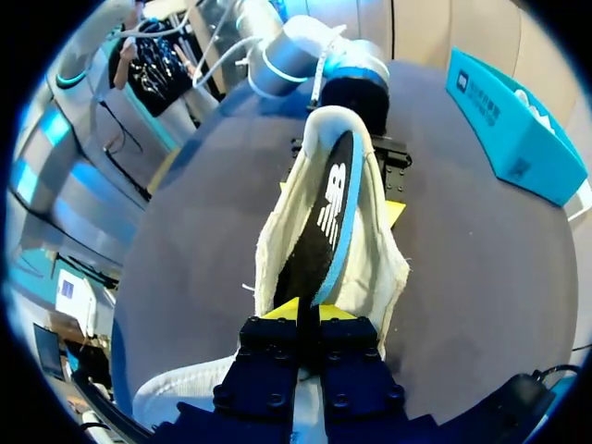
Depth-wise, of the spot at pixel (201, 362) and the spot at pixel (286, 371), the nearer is the spot at pixel (286, 371).
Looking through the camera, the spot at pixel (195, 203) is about 26.8 centimeters away.
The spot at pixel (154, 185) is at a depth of 160.2 centimeters.
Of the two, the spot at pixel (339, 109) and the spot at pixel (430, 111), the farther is the spot at pixel (430, 111).
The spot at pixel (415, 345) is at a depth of 14.4 centimeters.
